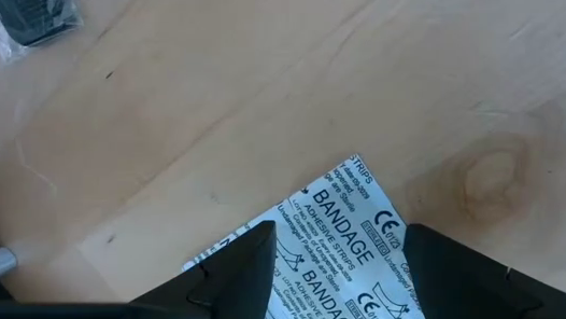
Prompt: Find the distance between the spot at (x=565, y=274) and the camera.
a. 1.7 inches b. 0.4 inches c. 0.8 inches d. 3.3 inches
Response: d

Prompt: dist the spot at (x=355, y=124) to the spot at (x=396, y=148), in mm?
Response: 13 millimetres

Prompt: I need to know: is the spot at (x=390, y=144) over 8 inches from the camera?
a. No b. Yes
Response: a

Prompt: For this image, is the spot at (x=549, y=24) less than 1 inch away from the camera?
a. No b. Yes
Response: a

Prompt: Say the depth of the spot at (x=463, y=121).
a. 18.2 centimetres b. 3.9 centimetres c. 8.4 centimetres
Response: c

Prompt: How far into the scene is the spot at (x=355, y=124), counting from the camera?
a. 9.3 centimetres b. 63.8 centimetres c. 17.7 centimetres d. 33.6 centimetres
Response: a

